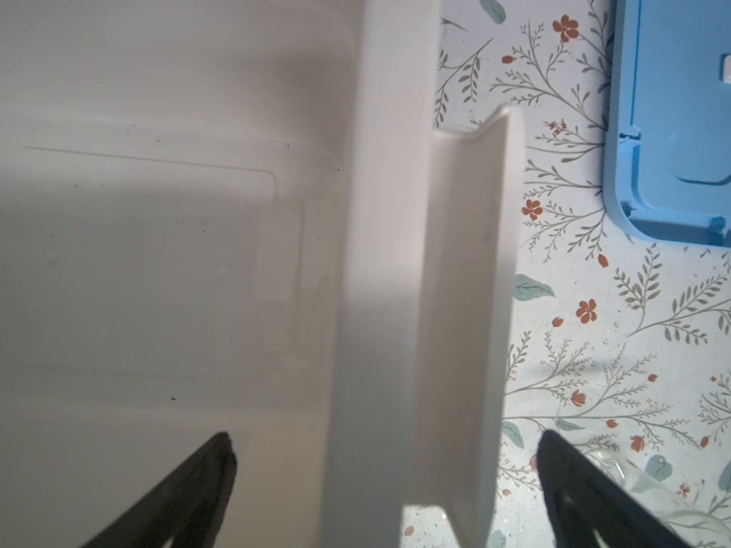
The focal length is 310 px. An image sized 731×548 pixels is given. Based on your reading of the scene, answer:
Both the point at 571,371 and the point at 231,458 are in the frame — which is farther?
the point at 571,371

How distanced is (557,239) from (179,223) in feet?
0.885

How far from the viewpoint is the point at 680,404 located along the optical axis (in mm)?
216

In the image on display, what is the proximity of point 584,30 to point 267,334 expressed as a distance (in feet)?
1.011

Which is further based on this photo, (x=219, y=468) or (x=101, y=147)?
(x=101, y=147)

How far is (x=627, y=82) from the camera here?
20.5 centimetres

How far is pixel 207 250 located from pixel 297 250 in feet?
0.204

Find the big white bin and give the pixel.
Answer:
(386, 190)

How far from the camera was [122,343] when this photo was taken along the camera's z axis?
0.736ft

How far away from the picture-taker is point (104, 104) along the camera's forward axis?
0.734 feet

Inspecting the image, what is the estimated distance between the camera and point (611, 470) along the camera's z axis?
0.217 metres

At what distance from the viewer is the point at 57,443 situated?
0.740 ft

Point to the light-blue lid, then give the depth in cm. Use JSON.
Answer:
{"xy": [728, 142], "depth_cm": 20.8}

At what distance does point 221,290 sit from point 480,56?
0.242m

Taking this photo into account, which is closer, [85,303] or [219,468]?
[219,468]

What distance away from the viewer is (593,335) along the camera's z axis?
21.7 centimetres

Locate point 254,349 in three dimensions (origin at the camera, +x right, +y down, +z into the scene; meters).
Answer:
(-0.077, 0.050, 0.221)

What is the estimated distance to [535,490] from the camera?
0.718 ft

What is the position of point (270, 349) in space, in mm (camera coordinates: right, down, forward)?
(-66, 50, 221)
